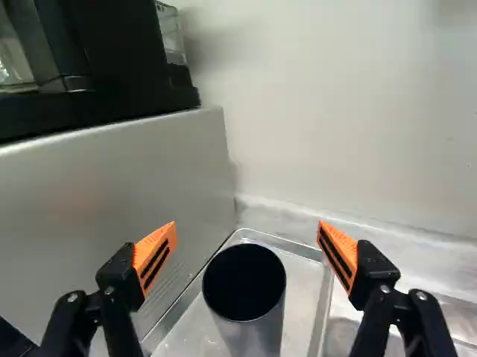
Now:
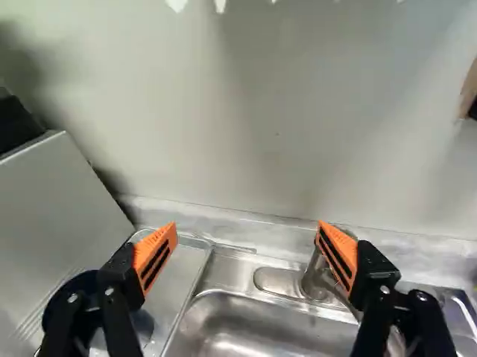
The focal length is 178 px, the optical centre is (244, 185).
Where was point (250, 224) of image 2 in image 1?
[392, 237]
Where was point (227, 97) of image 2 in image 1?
[417, 68]
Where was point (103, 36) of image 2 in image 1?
[285, 17]
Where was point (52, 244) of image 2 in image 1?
[187, 216]
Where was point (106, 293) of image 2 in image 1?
on the gripper
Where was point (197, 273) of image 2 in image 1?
[320, 289]
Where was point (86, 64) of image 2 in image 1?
[252, 48]
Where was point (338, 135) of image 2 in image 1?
out of view
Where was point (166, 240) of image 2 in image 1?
on the gripper
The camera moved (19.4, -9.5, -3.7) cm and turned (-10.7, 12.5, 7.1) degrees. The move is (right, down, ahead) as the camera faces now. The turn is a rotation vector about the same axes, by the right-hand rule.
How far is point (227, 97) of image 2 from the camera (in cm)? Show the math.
Same point in image 1: (417, 68)
Lens distortion: too large to triangulate
Depth ≈ 28.8 cm
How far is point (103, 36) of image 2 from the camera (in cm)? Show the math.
Same point in image 1: (285, 17)
Lens distortion: too large to triangulate
Depth ≈ 27.4 cm
